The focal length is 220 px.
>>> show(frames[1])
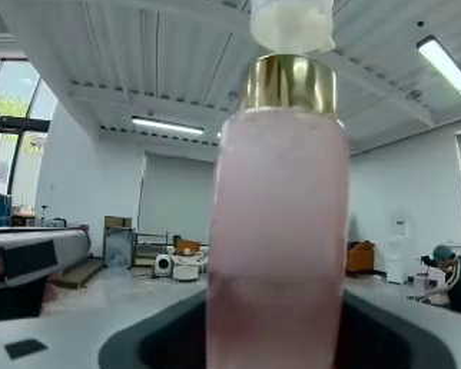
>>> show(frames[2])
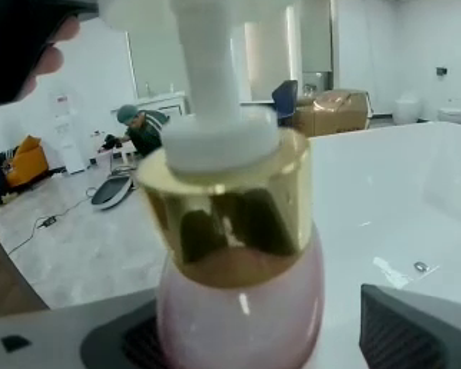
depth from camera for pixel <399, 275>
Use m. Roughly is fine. The depth of pixel <399, 275> is 0.7 m.
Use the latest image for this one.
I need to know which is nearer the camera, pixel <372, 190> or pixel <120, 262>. From the camera's viewpoint, the closer of pixel <372, 190> and pixel <120, 262> is pixel <372, 190>.
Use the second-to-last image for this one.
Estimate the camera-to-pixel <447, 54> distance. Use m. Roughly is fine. Pixel <447, 54> lies at roughly 1.1 m from the camera.
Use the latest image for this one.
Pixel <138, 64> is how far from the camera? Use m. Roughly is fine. Pixel <138, 64> appears at a camera distance of 3.1 m.
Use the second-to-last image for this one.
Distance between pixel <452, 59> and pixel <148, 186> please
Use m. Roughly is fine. The segment joining pixel <452, 59> and pixel <148, 186> has a length of 5.9 m.
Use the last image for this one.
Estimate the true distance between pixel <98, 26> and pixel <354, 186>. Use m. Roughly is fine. The 3D distance between pixel <98, 26> and pixel <354, 186> comes to 4.0 m.
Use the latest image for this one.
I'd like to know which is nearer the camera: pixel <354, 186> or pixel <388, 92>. Of the two, pixel <354, 186> and pixel <388, 92>, the one nearest the camera is pixel <354, 186>.
